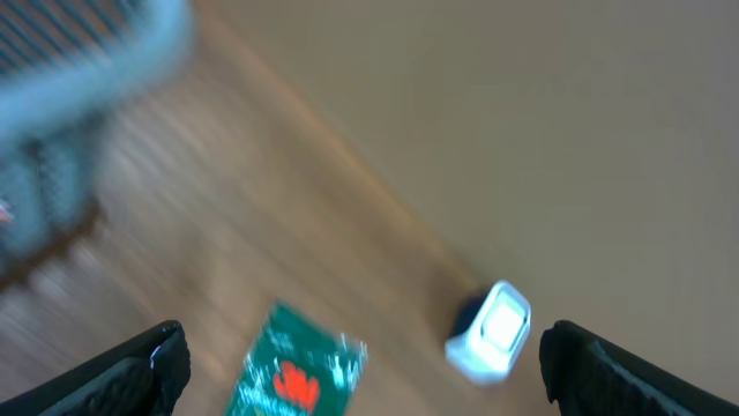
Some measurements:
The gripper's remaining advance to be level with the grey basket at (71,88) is 4 in.
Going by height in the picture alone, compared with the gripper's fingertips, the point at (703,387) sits lower.
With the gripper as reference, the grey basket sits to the left.
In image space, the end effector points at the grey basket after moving up.
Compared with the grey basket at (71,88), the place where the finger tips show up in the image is lower.
